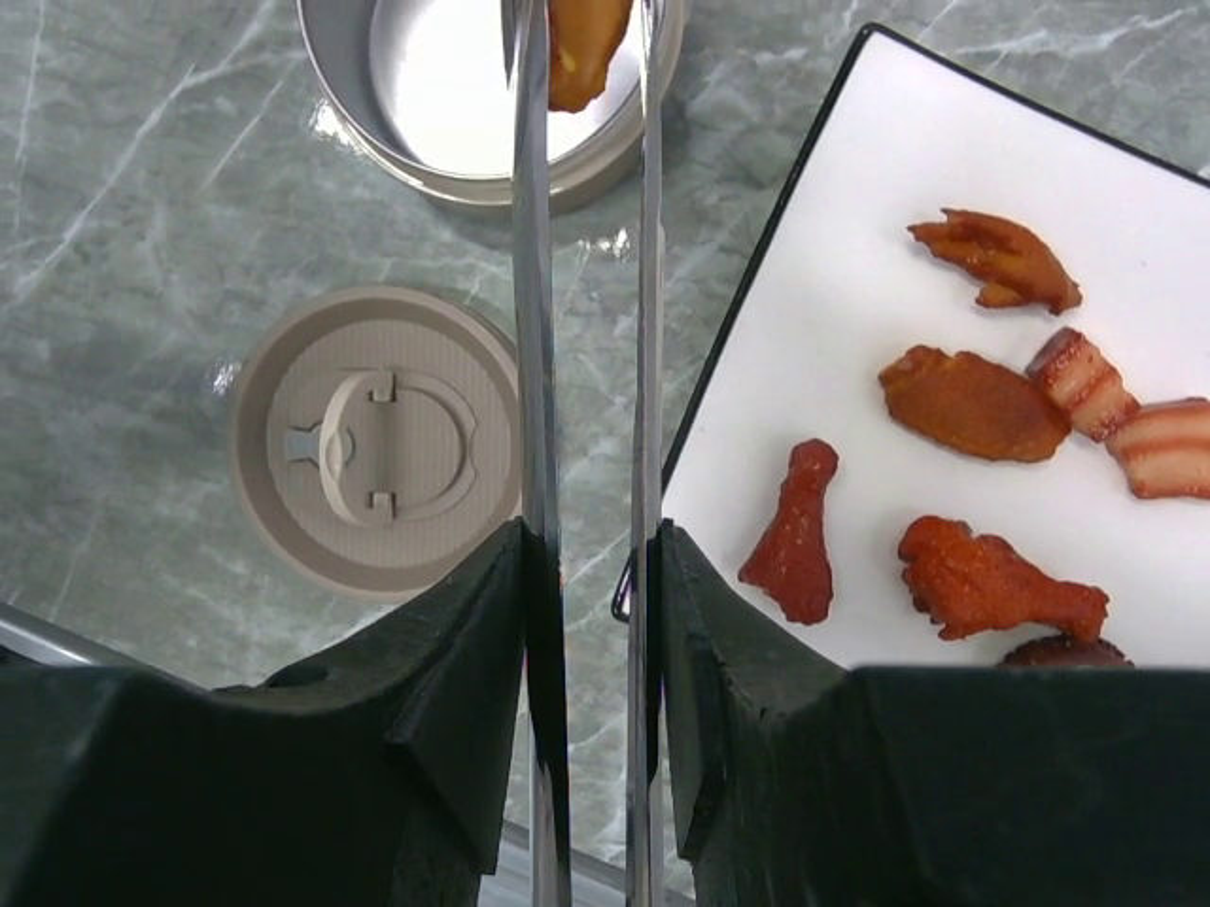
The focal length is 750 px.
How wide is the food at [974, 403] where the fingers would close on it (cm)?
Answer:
3.1
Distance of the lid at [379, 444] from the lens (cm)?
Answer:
26.5
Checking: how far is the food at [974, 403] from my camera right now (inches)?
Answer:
9.8
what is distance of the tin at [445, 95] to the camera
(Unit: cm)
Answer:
26.0
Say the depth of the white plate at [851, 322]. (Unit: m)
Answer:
0.257
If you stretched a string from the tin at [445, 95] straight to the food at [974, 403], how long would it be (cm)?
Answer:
21.2
